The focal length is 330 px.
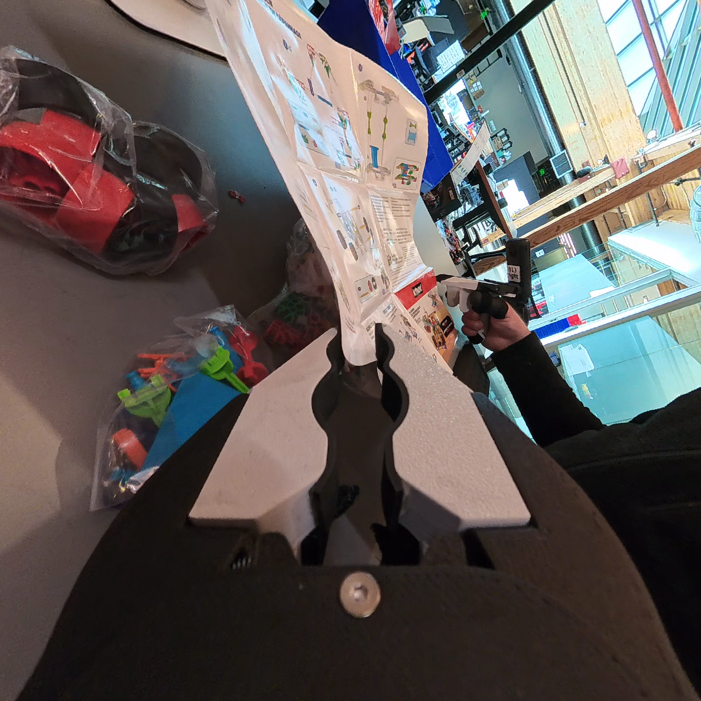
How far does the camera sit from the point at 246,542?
60 millimetres

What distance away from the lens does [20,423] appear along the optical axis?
5.37 inches

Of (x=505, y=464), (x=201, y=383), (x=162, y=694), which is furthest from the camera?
(x=201, y=383)

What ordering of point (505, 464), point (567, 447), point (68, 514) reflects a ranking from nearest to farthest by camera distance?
point (505, 464) < point (68, 514) < point (567, 447)

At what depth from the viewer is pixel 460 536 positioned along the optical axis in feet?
0.195

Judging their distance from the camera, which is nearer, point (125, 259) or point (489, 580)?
point (489, 580)

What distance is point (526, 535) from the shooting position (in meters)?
0.058

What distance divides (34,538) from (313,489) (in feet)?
0.433

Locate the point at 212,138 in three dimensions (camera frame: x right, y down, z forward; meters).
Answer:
(-0.116, -0.178, 0.295)

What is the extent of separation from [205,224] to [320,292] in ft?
0.283

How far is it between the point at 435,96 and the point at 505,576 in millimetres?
1854

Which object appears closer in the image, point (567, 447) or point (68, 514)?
point (68, 514)

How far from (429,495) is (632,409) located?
341.9 centimetres

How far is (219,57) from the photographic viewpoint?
351mm

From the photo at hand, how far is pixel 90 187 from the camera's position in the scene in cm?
15.3

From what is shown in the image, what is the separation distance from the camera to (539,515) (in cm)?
6.1

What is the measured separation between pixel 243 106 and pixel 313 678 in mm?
434

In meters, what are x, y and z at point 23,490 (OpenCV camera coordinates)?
(-0.124, 0.054, 0.130)

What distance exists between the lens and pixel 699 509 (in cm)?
24.7

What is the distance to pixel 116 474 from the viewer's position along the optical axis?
0.449 ft

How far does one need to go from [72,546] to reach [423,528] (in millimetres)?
147

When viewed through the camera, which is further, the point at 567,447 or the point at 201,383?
the point at 567,447

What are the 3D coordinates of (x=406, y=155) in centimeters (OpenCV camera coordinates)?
(6.7, -22.3, 39.2)
